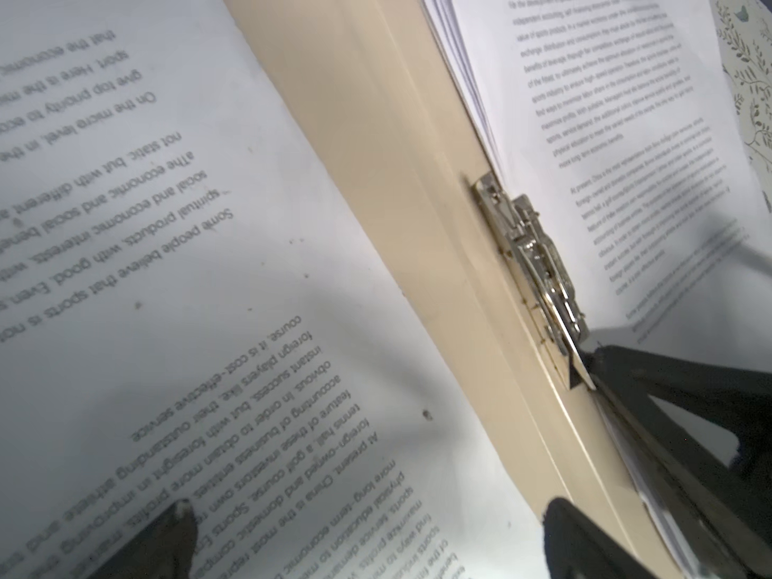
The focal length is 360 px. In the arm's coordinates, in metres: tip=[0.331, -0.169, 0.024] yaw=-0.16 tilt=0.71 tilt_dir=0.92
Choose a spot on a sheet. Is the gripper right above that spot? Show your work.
Sheet: at (141, 326)
Spot straight below the gripper: (341, 498)
Gap right in the picture ~ -0.059 m
Gap up in the picture ~ 0.049 m
Picture right, in the arm's axes = (cos(yaw), sin(yaw)) = (cos(-0.16), sin(-0.16)) = (0.987, -0.159)
Picture up, in the arm's axes = (-sin(yaw), cos(yaw)) = (0.159, 0.987)
Move = gap right * picture right + gap up * picture up = -0.059 * (0.987, -0.159) + 0.049 * (0.159, 0.987) = (-0.050, 0.058) m
Target = tip + move = (0.331, -0.169) + (-0.050, 0.058) = (0.281, -0.111) m
Length of the move = sqrt((-0.050)**2 + 0.058**2) = 0.077 m
Lined up (within 0.02 m)? 0.077 >= 0.02, so no
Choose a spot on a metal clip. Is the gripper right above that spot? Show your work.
Metal clip: at (510, 214)
Spot straight below the gripper: (341, 498)
Gap right in the picture ~ 0.076 m
Gap up in the picture ~ 0.100 m
Picture right, in the arm's axes = (cos(yaw), sin(yaw)) = (cos(-0.16), sin(-0.16)) = (0.987, -0.159)
Picture up, in the arm's axes = (-sin(yaw), cos(yaw)) = (0.159, 0.987)
Move = gap right * picture right + gap up * picture up = 0.076 * (0.987, -0.159) + 0.100 * (0.159, 0.987) = (0.091, 0.087) m
Target = tip + move = (0.331, -0.169) + (0.091, 0.087) = (0.422, -0.082) m
Length of the move = sqrt(0.091**2 + 0.087**2) = 0.126 m
Lined up (within 0.02 m)? 0.126 >= 0.02, so no
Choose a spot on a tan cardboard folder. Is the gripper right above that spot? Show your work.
Tan cardboard folder: at (348, 56)
Spot straight below the gripper: (341, 498)
Gap right in the picture ~ 0.002 m
Gap up in the picture ~ 0.149 m
Picture right, in the arm's axes = (cos(yaw), sin(yaw)) = (cos(-0.16), sin(-0.16)) = (0.987, -0.159)
Picture up, in the arm's axes = (-sin(yaw), cos(yaw)) = (0.159, 0.987)
Move = gap right * picture right + gap up * picture up = 0.002 * (0.987, -0.159) + 0.149 * (0.159, 0.987) = (0.026, 0.147) m
Target = tip + move = (0.331, -0.169) + (0.026, 0.147) = (0.357, -0.022) m
Length of the move = sqrt(0.026**2 + 0.147**2) = 0.149 m
Lined up (within 0.02 m)? 0.149 >= 0.02, so no
